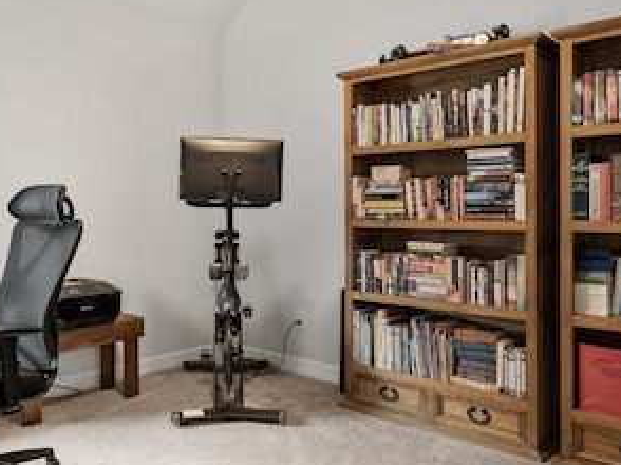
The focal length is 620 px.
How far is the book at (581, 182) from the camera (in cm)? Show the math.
Opposite edges: (582, 152), (579, 220)
True size ≈ 29.9 cm
Apparent size = √((582 − 579)² + (220 − 152)²) = 68 px
Depth = focal length × true size ÷ apparent size = 620 × 29.9 ÷ 68 = 272.6 cm
